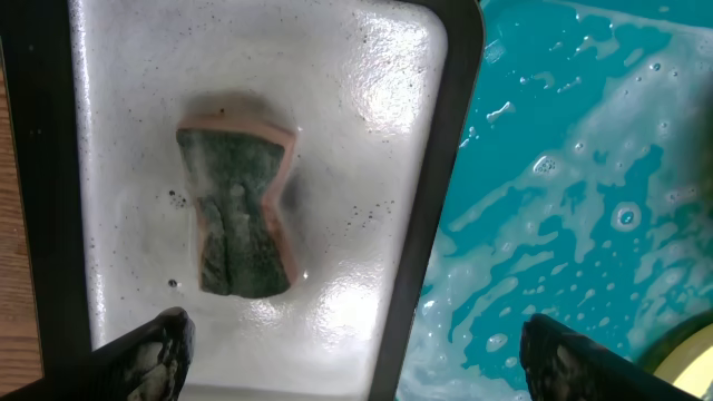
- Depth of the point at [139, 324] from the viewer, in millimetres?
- ~216 mm.
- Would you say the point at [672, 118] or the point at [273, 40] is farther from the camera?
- The point at [672, 118].
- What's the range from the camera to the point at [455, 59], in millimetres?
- ~172 mm.
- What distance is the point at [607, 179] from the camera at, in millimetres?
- ~213 mm.
